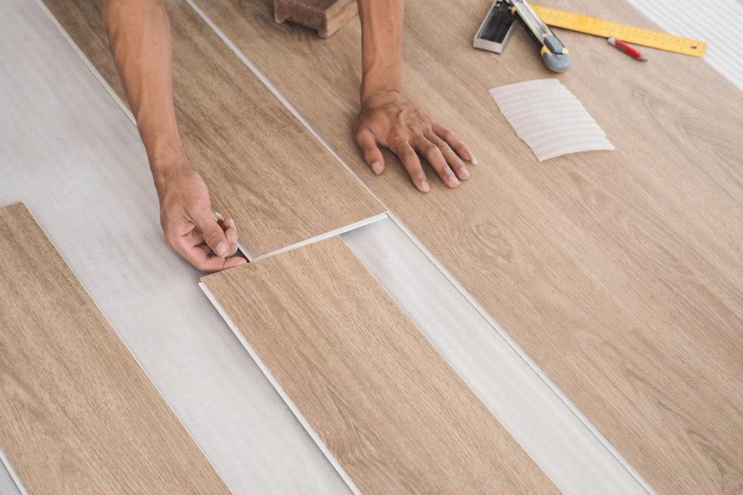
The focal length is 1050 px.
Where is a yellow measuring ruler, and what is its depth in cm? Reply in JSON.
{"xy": [620, 32], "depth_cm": 164.2}
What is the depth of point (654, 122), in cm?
150.4
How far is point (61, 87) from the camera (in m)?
1.405
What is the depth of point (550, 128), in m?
1.459
